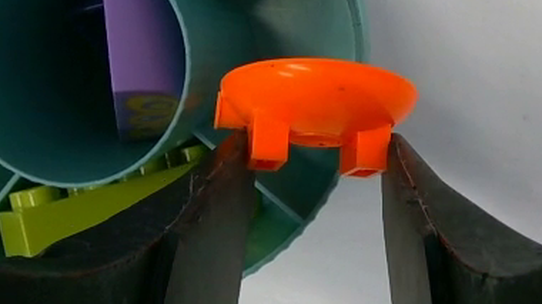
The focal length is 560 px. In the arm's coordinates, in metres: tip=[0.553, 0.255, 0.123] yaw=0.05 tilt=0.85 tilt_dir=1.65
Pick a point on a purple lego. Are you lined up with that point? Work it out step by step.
Purple lego: at (146, 50)
Spot straight below the gripper: (316, 145)
Error right in the picture ~ -0.041 m
Error up in the picture ~ 0.025 m
Picture right, in the arm's axes = (cos(yaw), sin(yaw)) = (cos(0.05), sin(0.05)) = (0.999, 0.050)
Picture up, in the arm's axes = (-sin(yaw), cos(yaw)) = (-0.050, 0.999)
Move = error right * picture right + error up * picture up = -0.041 * (0.999, 0.050) + 0.025 * (-0.050, 0.999) = (-0.042, 0.023) m
New position = tip + move = (0.553, 0.255) + (-0.042, 0.023) = (0.511, 0.278) m
Length of the move = sqrt((-0.042)**2 + 0.023**2) = 0.048 m
Lined up (within 0.02 m)? 0.048 >= 0.02, so no
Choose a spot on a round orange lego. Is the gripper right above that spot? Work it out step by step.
Round orange lego: at (314, 103)
Spot straight below the gripper: (316, 145)
Error right in the picture ~ 0.001 m
Error up in the picture ~ 0.013 m
Picture right, in the arm's axes = (cos(yaw), sin(yaw)) = (cos(0.05), sin(0.05)) = (0.999, 0.050)
Picture up, in the arm's axes = (-sin(yaw), cos(yaw)) = (-0.050, 0.999)
Move = error right * picture right + error up * picture up = 0.001 * (0.999, 0.050) + 0.013 * (-0.050, 0.999) = (0.000, 0.013) m
New position = tip + move = (0.553, 0.255) + (0.000, 0.013) = (0.553, 0.268) m
Length of the move = sqrt(0.000**2 + 0.013**2) = 0.013 m
Lined up (within 0.02 m)? 0.013 < 0.02, so yes
